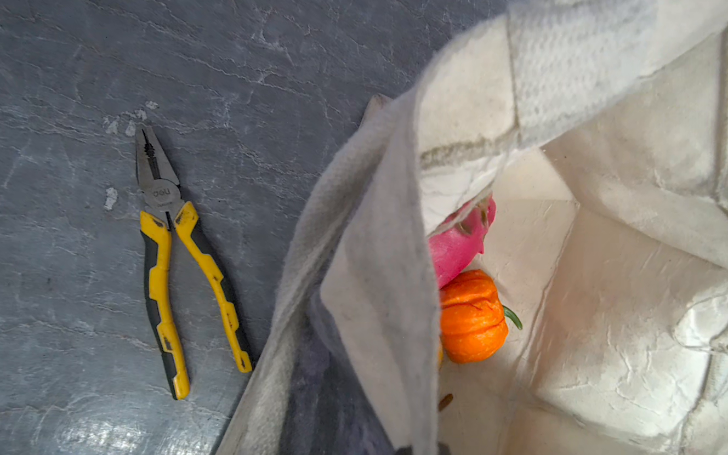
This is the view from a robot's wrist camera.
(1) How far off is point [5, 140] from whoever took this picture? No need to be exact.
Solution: Its depth is about 0.27 m.
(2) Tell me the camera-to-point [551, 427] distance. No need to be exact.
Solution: 0.28 m, roughly.
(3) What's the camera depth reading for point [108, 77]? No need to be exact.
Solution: Looks like 0.29 m.
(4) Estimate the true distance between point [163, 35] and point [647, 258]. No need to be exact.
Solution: Around 0.37 m, point to point.
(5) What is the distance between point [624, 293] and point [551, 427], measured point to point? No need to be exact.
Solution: The distance is about 0.12 m.
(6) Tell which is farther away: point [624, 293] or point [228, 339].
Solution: Point [228, 339], by depth.
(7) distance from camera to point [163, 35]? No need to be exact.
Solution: Around 0.31 m.
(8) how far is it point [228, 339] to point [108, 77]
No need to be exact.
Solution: That's roughly 0.19 m.
